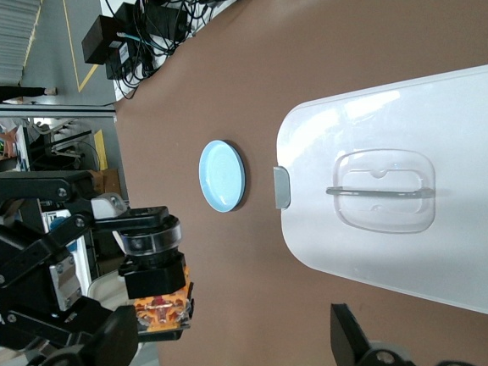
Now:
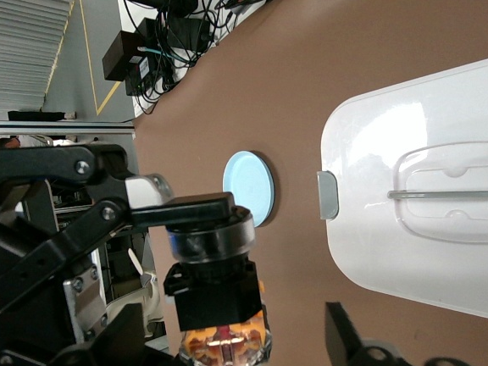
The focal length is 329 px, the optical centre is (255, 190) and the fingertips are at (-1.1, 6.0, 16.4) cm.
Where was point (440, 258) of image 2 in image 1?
[366, 244]
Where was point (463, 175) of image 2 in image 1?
[384, 176]
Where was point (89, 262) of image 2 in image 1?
[68, 252]
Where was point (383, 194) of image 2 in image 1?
[324, 189]
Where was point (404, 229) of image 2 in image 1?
[340, 219]
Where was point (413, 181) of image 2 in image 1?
[348, 179]
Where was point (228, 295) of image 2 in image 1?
[160, 276]
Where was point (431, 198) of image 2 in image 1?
[359, 195]
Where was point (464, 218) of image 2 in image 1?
[384, 211]
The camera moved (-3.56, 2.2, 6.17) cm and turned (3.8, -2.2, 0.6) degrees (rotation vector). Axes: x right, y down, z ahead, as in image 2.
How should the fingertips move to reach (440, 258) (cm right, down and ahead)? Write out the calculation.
Same point in image 1: (366, 244)
Lens distortion: small
Corrected for the turn = (366, 244) rotated by (-3.8, 2.2, -0.6) degrees = (383, 266)
Parallax in x = 383 − 440 = -57 px
Pixels from centre = 383 − 255 = 128 px
Depth = (focal length × move right − pixels from centre × move ahead) ÷ parallax = (329 × (-3.56) − 128 × 6.17) ÷ (-57) = (-1171.24 − 789.76) ÷ (-57) = -1961 ÷ (-57) = 34.4 cm
Right of the camera ≈ 19.5 cm
Down from the camera ≈ 7.2 cm
From the fingertips = (right, down, depth) − fingertips = (19.5, 7.2, 34.4) − (-1.1, 6.0, 16.4) = (20.6, 1.2, 18.0) cm
Would the fingertips close on that exact spot? no
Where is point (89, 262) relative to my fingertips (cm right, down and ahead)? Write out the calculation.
Same point in image 1: (68, 252)
Lens distortion: small
Corrected for the turn = (68, 252) rotated by (-3.8, 2.2, -0.6) degrees = (83, 275)
Parallax in y = 275 − 262 = 13 px
Pixels from centre = 275 − 190 = 85 px
Depth = (focal length × move down − pixels from centre × move ahead) ÷ parallax = (329 × 2.2 − 85 × 6.17) ÷ 13 = (723.8 − 524.45) ÷ 13 = 199.35 ÷ 13 = 15.3 cm
Right of the camera = (x − centre x) × depth ÷ focal length = (89 − 255) × 15.3 ÷ 329 = -7.7 cm
Down from the camera = (y − centre y) × depth ÷ focal length = (262 − 190) × 15.3 ÷ 329 = 3.3 cm
From the fingertips = (right, down, depth) − fingertips = (-7.7, 3.3, 15.3) − (-1.1, 6.0, 16.4) = (-6.6, -2.7, -1.1) cm
Would the fingertips close on that exact spot? no
